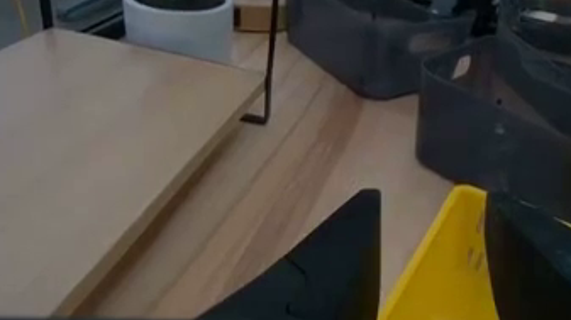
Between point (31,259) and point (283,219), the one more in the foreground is point (31,259).
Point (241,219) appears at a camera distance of 38.8 centimetres.
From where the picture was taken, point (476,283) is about 32.6 centimetres away.
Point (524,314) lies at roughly 8.1 centimetres from the camera.
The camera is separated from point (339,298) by 6.5 centimetres.
